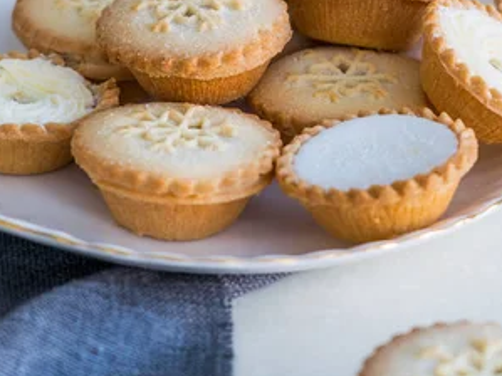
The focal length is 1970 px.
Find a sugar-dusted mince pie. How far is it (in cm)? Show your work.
Location: (177, 165)
Edge pixels: (76, 161), (272, 167)
Size in pixels = √((272 − 76)² + (167 − 161)²) = 196 px
Actual size ≈ 6.9 cm
Depth = focal length × actual size ÷ size in pixels = 1970 × 6.9 ÷ 196 = 69.4 cm
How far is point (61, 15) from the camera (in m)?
0.78
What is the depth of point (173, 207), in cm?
68.3
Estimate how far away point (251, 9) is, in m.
0.74
